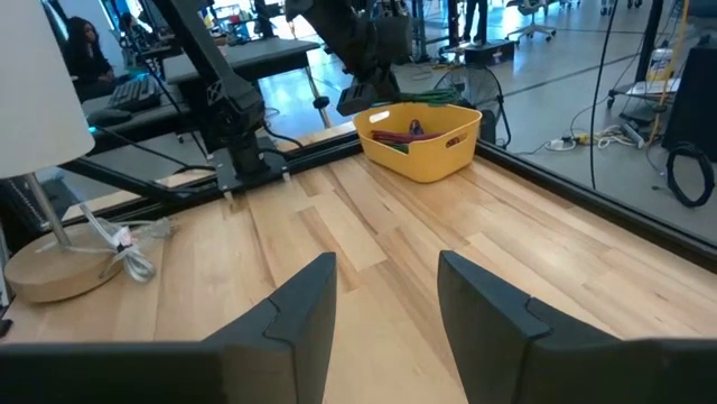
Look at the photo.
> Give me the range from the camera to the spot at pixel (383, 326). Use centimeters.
Its depth is about 36 centimeters.
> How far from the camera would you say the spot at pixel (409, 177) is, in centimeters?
59 centimeters, roughly.
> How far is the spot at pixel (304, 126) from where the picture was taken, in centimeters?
It's roughly 309 centimeters from the lens.
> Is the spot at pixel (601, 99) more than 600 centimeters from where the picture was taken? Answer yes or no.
no
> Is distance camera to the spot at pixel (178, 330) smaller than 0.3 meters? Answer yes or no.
no
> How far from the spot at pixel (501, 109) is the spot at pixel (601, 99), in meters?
That's roughly 1.09 meters.
